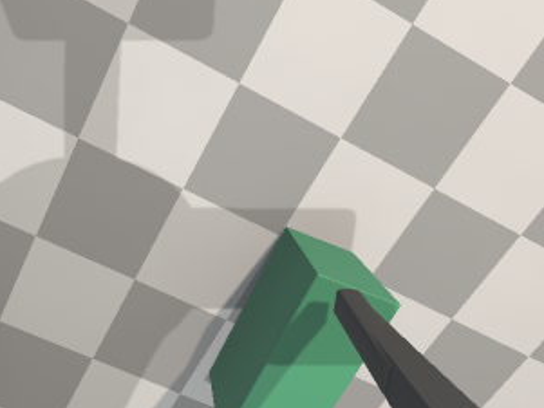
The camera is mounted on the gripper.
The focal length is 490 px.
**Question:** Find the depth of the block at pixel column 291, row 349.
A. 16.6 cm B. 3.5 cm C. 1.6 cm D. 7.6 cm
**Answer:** A.

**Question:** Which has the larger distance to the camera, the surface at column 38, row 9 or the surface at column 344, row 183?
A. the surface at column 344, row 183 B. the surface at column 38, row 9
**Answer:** A.

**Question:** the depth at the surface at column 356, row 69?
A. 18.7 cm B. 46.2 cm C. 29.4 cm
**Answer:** A.

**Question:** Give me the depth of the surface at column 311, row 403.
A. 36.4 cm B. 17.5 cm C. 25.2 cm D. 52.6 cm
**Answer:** B.

